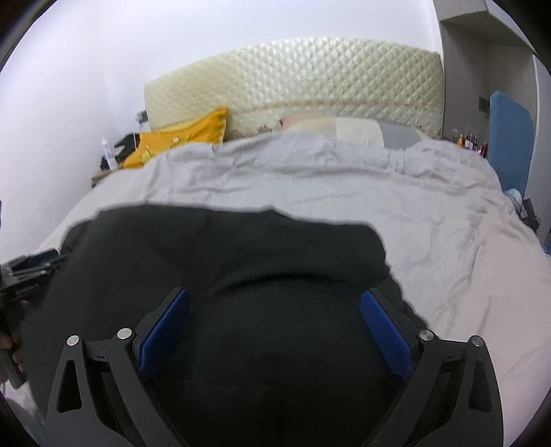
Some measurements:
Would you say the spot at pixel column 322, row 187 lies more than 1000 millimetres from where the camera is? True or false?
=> false
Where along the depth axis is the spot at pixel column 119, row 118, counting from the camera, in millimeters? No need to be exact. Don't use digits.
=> one thousand one hundred seventy-three millimetres
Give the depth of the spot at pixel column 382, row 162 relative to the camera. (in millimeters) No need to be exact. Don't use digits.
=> four hundred ninety-four millimetres
